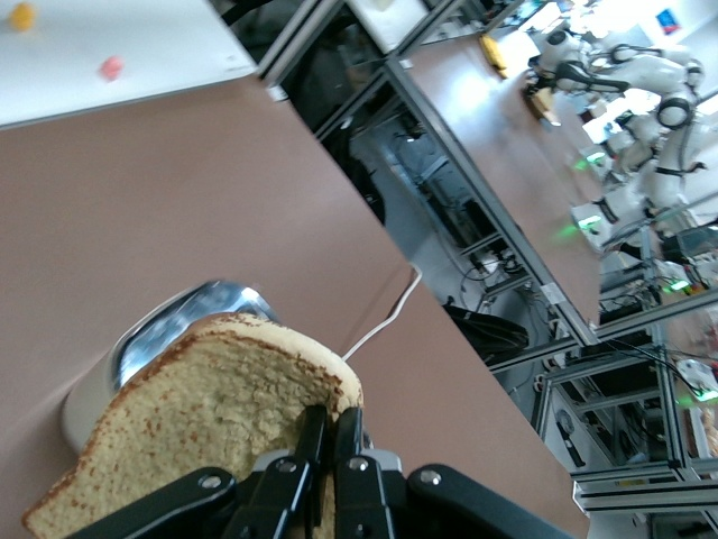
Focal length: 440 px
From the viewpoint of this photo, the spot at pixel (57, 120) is 53.6 cm away.
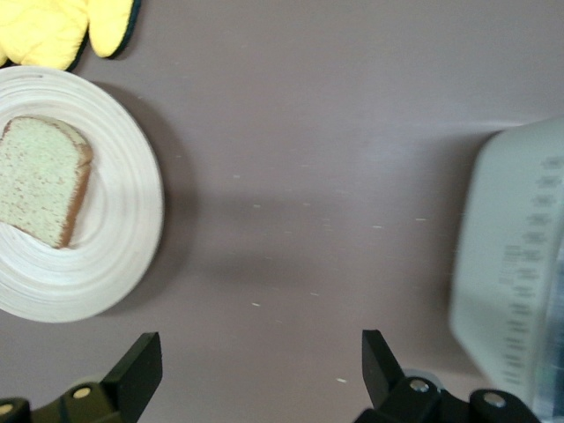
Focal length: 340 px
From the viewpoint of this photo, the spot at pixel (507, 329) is 25.3 cm away.
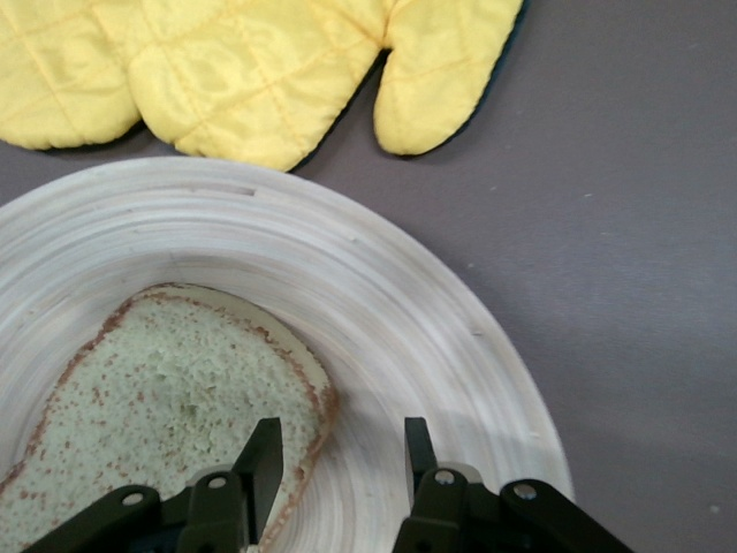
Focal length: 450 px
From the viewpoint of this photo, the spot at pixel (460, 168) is 20.8 cm away.
